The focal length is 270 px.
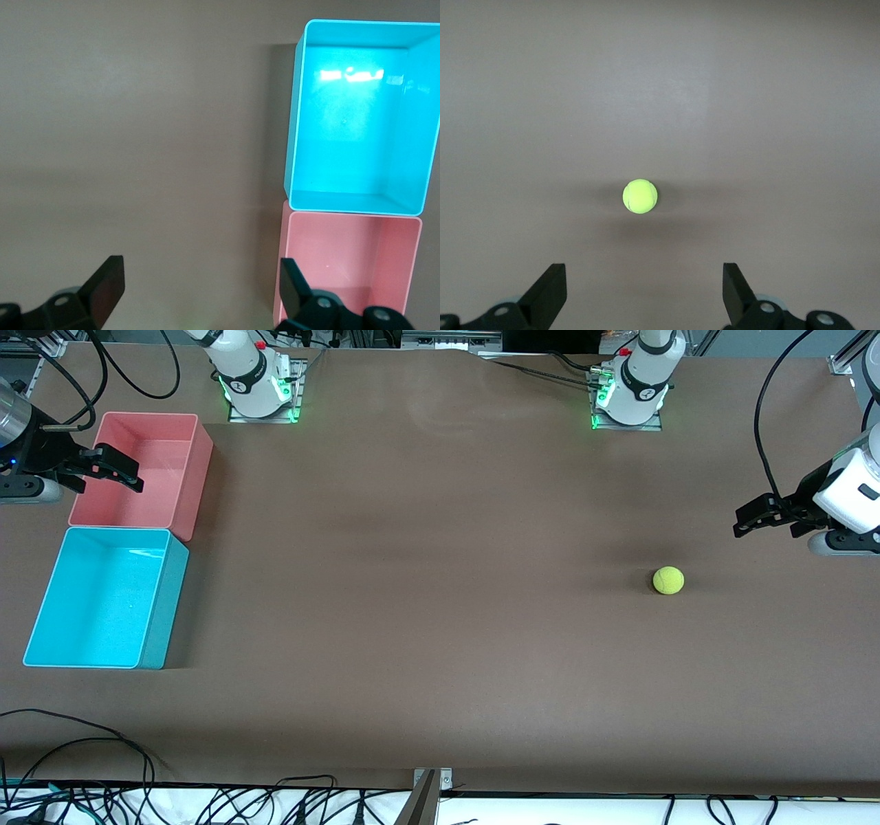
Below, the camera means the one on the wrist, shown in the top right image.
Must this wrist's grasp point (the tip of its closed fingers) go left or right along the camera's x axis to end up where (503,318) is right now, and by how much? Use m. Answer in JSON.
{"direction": "left", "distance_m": 0.050}

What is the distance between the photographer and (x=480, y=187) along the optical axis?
514 millimetres

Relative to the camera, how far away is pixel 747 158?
1.705 ft

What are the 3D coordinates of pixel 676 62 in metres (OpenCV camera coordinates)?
(0.027, -0.195, 0.489)

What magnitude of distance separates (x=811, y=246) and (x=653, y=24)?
0.538 metres

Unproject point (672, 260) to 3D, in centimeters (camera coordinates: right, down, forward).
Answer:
(2.2, 19.0, 54.5)

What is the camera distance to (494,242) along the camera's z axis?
53.1 centimetres

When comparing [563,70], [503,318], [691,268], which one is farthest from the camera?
[691,268]

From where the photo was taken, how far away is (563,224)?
529 millimetres

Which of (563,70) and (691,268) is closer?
(563,70)

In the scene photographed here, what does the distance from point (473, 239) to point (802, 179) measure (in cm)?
66.9

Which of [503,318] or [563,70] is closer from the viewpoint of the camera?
[503,318]

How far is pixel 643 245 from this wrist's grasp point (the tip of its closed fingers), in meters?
0.387

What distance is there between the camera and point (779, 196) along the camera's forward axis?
1.745 feet

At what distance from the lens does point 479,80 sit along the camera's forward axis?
1.599 feet

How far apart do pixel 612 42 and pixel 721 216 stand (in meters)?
0.391

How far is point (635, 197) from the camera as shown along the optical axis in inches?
18.65

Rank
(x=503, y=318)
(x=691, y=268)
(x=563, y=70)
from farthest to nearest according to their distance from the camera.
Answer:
1. (x=691, y=268)
2. (x=563, y=70)
3. (x=503, y=318)

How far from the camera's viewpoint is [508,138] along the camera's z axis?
19.78 inches

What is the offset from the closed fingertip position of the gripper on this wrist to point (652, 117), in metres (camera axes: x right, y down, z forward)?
(-0.007, -0.158, 0.339)

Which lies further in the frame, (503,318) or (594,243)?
(594,243)

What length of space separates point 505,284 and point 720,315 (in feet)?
1.492

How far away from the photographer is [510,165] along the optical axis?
1.674 feet

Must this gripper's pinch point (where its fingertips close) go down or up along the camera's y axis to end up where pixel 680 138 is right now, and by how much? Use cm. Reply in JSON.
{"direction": "up", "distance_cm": 11.8}

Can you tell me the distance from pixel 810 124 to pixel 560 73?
0.485 m

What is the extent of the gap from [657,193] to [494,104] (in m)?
0.350

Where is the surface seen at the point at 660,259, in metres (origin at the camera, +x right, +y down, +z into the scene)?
(-0.004, 0.185, 0.543)
